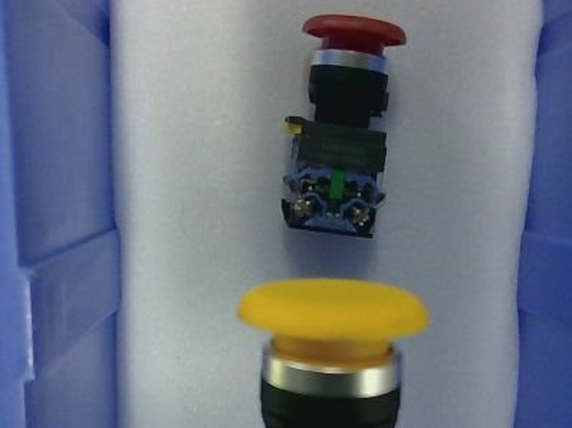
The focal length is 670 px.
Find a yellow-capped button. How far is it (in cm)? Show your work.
Position in the image: (338, 322)
Endpoints: (238, 315), (422, 329)
Apparent size = √((422 - 238)² + (329 - 315)²) = 185 px
Actual size ≈ 4.1 cm
Depth = focal length × actual size / apparent size = 670 × 4.1 / 185 = 14.8 cm
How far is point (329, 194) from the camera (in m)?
0.263
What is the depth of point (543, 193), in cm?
27.3
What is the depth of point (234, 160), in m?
0.287
